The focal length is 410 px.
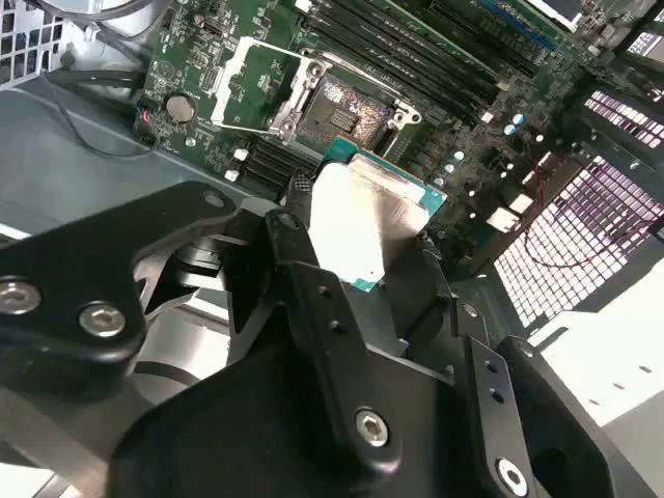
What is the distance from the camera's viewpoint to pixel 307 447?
0.06m

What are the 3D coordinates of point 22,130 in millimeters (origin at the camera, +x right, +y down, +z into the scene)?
(-205, -78, 272)

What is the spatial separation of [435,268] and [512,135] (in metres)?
0.23

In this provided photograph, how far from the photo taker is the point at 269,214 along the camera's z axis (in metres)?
0.11

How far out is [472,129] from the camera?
30.1 centimetres

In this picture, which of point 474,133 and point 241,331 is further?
point 474,133

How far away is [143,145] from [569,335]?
0.33 meters

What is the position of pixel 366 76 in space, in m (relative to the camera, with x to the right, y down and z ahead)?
(0.026, -0.123, 0.295)

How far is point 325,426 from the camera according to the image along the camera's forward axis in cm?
6.1

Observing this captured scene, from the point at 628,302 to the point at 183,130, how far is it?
321mm

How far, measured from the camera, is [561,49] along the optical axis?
263mm

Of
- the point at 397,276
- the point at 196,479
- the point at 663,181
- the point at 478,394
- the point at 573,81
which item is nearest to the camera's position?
the point at 196,479

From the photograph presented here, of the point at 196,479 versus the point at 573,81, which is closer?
the point at 196,479

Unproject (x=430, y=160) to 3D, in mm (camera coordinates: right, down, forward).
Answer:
(81, -70, 332)

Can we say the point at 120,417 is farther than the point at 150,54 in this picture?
No

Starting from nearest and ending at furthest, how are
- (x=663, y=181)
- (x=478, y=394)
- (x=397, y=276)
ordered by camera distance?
(x=478, y=394), (x=397, y=276), (x=663, y=181)

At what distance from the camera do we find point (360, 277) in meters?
0.16

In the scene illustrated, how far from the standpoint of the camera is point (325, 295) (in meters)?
0.09

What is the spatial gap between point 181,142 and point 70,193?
0.10 meters

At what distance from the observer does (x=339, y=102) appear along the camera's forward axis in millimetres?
303

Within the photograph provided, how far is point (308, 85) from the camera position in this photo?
29.6 centimetres

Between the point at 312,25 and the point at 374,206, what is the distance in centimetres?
19.0

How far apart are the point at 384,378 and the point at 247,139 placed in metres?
0.27
